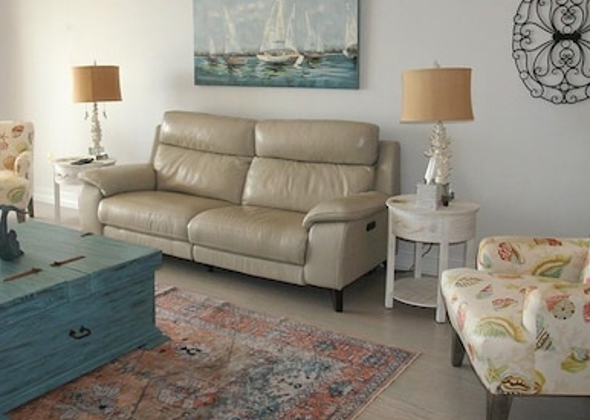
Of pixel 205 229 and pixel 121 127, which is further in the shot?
pixel 121 127

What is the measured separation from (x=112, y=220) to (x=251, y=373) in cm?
188

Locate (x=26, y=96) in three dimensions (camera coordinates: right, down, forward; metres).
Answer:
(-2.64, -1.11, 6.06)

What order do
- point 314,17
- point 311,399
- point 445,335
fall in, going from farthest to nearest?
point 314,17, point 445,335, point 311,399

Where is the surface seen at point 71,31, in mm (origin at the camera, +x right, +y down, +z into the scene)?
(-2032, -1619, 5553)

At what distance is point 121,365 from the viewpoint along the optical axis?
2.86 meters

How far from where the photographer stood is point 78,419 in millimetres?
2436

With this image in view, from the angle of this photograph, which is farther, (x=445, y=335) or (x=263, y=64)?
(x=263, y=64)

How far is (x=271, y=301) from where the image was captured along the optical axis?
12.1 feet

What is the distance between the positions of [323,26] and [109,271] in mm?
2296

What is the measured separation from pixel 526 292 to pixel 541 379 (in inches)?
13.6

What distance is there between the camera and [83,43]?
5497 mm

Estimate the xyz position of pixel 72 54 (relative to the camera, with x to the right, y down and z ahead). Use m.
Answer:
(-2.03, -1.42, 5.61)

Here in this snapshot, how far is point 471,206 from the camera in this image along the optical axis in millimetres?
3481

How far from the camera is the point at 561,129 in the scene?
3.66m

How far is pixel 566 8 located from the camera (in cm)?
353

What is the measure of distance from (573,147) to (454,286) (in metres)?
1.49

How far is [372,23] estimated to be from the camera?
4.09m

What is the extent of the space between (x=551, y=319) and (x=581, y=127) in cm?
179

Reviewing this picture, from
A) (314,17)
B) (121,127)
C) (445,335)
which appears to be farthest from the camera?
(121,127)

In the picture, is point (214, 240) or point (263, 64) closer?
point (214, 240)

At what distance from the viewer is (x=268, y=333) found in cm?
322

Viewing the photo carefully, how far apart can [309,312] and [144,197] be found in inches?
58.2
